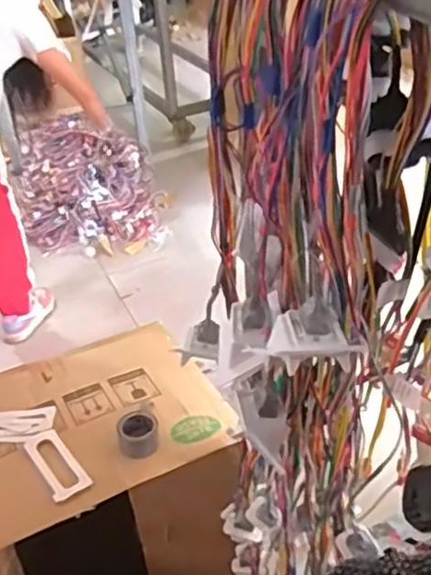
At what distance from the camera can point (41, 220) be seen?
2227 millimetres

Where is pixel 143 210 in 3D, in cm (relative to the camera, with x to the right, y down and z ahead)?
(-24.2, -25.8, 225.2)

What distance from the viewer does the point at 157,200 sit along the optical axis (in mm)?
2412

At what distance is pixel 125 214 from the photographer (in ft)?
7.371

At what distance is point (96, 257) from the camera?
7.150ft

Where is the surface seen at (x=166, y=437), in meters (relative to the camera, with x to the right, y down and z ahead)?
(-0.059, 0.182, 0.799)

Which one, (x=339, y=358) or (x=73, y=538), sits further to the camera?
(x=73, y=538)

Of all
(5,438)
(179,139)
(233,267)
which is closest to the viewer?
(233,267)

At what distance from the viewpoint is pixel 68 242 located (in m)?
2.212

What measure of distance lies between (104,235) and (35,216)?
247mm

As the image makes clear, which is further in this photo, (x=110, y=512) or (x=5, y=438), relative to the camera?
(x=110, y=512)

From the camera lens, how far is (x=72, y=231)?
2.218 m

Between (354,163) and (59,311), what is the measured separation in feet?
5.636

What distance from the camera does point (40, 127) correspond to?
2.349m

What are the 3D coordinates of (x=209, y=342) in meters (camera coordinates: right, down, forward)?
(-0.006, 0.049, 0.588)

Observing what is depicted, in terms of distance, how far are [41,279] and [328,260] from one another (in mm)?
1783

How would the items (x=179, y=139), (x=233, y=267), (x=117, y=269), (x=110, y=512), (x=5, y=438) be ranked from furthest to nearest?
(x=179, y=139)
(x=117, y=269)
(x=110, y=512)
(x=5, y=438)
(x=233, y=267)

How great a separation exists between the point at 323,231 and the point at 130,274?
5.572 feet

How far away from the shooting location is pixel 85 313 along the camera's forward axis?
200.9 cm

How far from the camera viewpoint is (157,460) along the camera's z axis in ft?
2.550

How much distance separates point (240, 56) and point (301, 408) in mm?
264

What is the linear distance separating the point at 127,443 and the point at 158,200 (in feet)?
5.579

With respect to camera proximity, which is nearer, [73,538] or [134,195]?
[73,538]
